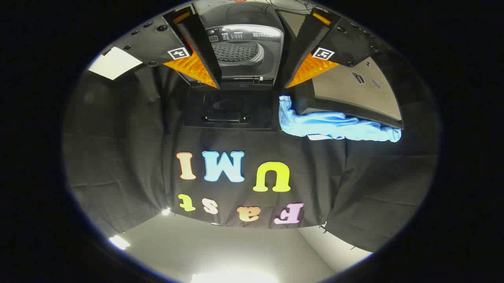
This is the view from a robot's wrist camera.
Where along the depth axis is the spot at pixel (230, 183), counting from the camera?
The depth is 105.2 cm.
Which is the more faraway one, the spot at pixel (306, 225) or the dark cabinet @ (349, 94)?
The spot at pixel (306, 225) is deeper.
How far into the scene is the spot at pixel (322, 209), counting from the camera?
I'd say 89.9 cm.
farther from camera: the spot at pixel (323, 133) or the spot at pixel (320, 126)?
The spot at pixel (323, 133) is farther.
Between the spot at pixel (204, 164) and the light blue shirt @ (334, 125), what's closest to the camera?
The light blue shirt @ (334, 125), I think.
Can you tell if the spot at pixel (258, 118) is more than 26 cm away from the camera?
Yes
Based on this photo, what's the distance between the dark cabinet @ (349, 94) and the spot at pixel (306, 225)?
Just about 148.6 cm.
